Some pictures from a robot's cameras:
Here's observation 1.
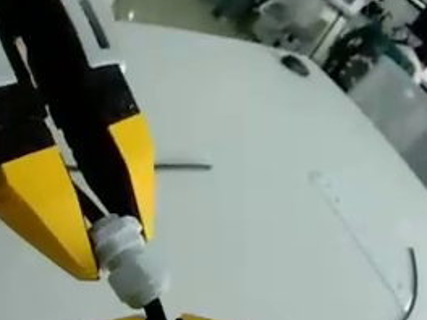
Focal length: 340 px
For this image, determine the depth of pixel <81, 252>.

10 cm

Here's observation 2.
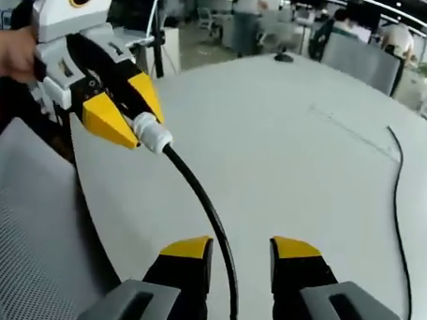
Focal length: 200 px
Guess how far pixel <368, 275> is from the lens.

18 cm

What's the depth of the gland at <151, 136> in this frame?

13 cm

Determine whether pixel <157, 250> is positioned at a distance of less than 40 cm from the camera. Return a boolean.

true

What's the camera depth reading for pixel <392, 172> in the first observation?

87 cm

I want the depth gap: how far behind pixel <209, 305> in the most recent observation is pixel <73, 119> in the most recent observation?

27 cm

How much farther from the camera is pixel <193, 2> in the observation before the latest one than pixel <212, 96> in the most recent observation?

302 cm

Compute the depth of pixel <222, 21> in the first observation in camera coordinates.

351 cm

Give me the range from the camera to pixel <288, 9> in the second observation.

267 cm

